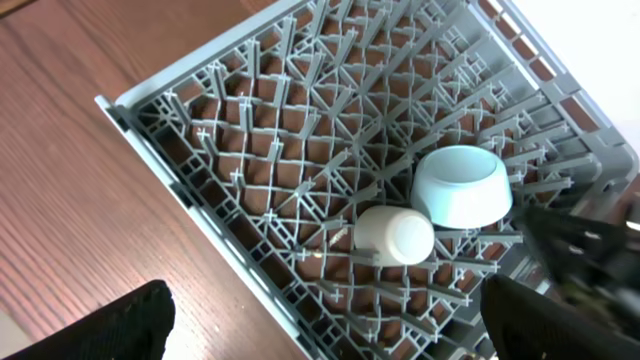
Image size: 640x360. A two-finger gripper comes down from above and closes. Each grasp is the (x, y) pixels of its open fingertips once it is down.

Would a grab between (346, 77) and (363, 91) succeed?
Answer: No

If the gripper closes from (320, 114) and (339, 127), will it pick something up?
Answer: No

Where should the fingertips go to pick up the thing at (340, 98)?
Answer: [[329, 95], [351, 110]]

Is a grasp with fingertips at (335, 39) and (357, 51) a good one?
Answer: Yes

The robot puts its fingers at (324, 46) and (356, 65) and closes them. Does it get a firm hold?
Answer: No

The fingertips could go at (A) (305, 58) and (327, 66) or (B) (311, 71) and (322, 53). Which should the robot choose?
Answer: A

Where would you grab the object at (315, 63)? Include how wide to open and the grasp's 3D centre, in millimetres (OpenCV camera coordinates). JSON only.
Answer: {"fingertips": [[295, 57], [335, 73]], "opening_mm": 59, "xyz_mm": [-9, -158, 447]}

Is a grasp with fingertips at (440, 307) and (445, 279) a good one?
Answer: Yes

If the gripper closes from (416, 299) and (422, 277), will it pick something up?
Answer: No

